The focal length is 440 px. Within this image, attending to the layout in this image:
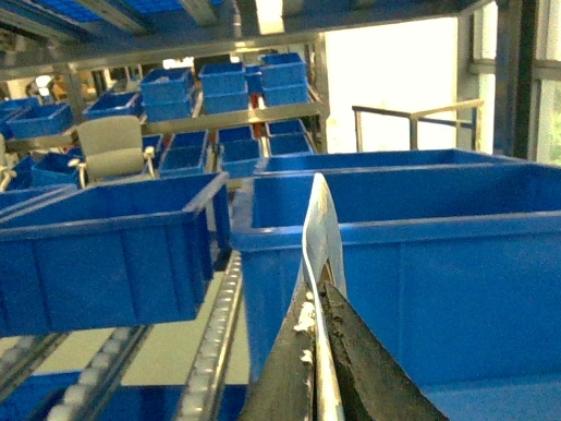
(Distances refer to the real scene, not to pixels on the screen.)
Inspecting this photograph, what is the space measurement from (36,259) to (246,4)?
589 mm

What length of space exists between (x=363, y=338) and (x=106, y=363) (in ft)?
1.93

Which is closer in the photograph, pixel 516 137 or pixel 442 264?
pixel 442 264

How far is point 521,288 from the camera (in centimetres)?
37.9

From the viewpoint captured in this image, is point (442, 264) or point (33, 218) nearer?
point (442, 264)

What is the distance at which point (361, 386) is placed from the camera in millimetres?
70

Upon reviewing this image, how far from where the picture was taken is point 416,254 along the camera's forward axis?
14.32 inches

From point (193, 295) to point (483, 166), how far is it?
504 millimetres

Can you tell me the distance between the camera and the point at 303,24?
87.3cm

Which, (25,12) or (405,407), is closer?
(405,407)

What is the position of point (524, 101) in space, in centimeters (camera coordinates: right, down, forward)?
(46.8, -20.9, 83.5)

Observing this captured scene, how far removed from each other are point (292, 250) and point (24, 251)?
458 mm

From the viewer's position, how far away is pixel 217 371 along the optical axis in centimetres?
54.0

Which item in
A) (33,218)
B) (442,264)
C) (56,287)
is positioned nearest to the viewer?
(442,264)

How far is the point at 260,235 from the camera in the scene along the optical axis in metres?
0.35

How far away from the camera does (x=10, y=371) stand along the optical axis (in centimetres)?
59.5

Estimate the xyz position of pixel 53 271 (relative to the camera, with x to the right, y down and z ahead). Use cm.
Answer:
(-32.7, 8.7, 62.8)

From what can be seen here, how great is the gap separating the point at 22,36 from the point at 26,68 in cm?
6.6

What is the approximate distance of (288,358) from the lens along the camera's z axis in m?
0.07

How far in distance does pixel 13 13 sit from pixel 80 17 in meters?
0.18

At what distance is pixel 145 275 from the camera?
634 mm

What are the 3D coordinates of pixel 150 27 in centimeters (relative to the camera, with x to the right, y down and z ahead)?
(-26.1, -36.8, 86.4)

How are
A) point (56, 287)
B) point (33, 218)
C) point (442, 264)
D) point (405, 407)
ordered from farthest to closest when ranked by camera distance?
point (33, 218) > point (56, 287) > point (442, 264) > point (405, 407)
